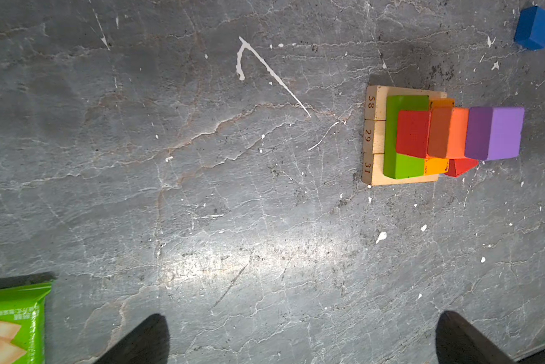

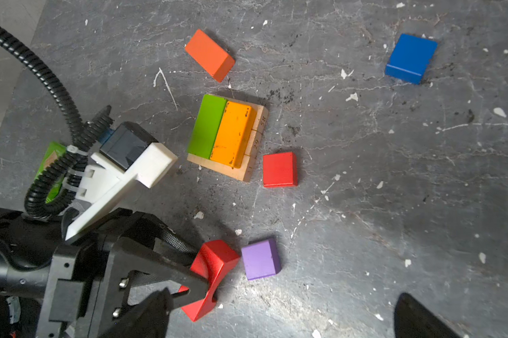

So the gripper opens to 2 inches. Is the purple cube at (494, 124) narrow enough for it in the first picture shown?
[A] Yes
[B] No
[A]
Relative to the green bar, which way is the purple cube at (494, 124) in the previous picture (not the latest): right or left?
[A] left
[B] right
[B]
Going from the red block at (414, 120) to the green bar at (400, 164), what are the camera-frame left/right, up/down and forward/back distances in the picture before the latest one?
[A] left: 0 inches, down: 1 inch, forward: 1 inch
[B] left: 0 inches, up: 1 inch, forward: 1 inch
[A]
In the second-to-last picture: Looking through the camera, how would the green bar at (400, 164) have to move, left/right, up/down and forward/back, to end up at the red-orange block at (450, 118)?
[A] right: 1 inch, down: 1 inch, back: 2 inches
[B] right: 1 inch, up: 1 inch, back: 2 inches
[B]
